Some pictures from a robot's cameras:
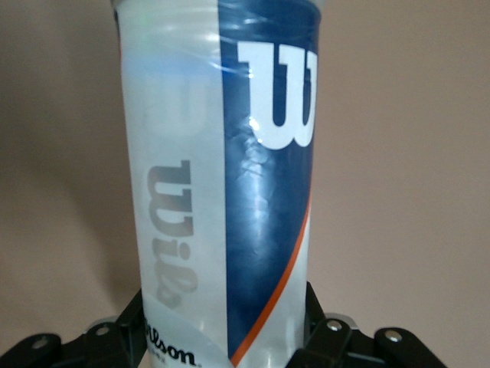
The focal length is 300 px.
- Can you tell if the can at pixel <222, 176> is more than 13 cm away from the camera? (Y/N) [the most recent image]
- N.
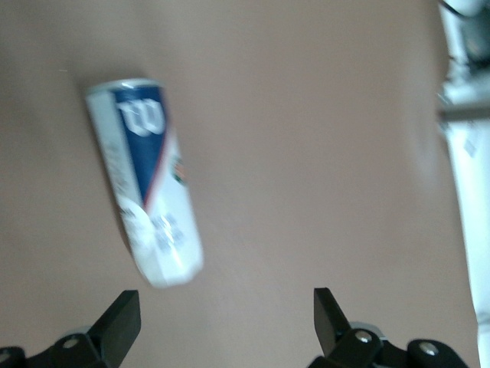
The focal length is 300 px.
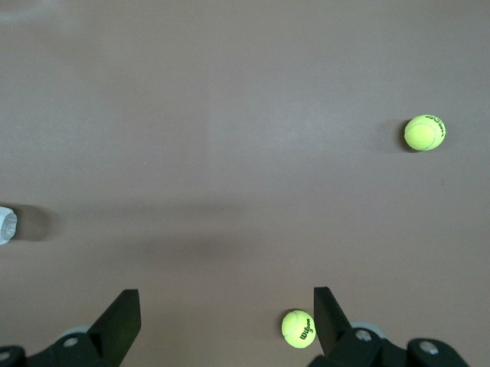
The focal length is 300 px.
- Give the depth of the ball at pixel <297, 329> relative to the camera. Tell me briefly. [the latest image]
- Approximately 56.5 cm.
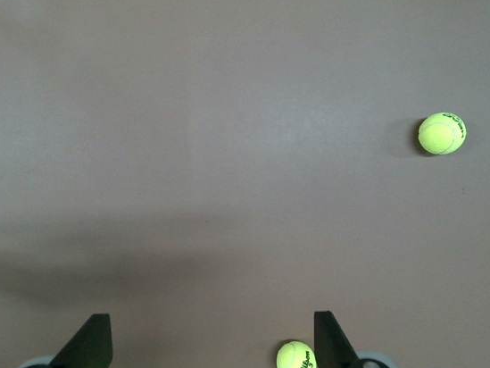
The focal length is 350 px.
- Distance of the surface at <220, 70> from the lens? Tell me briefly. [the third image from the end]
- I'd estimate 36.6 cm.
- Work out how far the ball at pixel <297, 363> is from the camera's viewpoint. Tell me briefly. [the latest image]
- Roughly 56.0 cm from the viewpoint.
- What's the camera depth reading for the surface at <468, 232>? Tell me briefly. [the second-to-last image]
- About 59.5 cm.
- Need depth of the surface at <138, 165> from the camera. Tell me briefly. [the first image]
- About 10.4 cm.
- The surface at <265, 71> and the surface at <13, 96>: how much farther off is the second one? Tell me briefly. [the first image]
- The surface at <13, 96> sits 9.7 cm further back.
